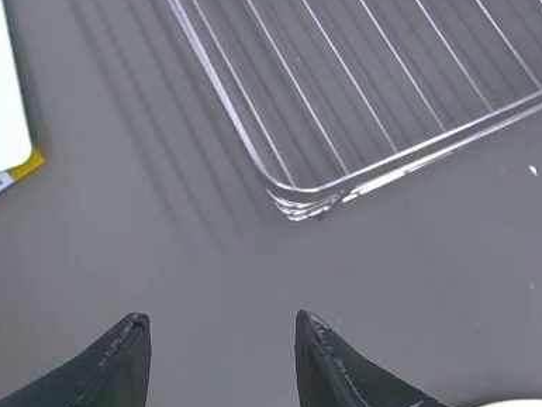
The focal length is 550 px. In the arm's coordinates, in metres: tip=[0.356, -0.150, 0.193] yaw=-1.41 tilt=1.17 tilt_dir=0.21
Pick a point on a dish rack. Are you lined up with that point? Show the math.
Dish rack: pixel (365, 47)
Where the gripper would land if lowered straight down: (261, 378)
Error right in the image ~ 0.072 m
Error up in the image ~ 0.205 m
Image right, in the arm's axes = (cos(yaw), sin(yaw)) = (cos(-1.41), sin(-1.41)) = (0.160, -0.987)
Image up, in the arm's axes = (-sin(yaw), cos(yaw)) = (0.987, 0.160)
Move = error right * image right + error up * image up = 0.072 * (0.160, -0.987) + 0.205 * (0.987, 0.160) = (0.214, -0.038) m
New position = tip + move = (0.356, -0.150) + (0.214, -0.038) = (0.570, -0.188) m
Distance to move = sqrt(0.214**2 + (-0.038)**2) = 0.217 m
Lined up (within 0.02 m)? 0.217 >= 0.02, so no
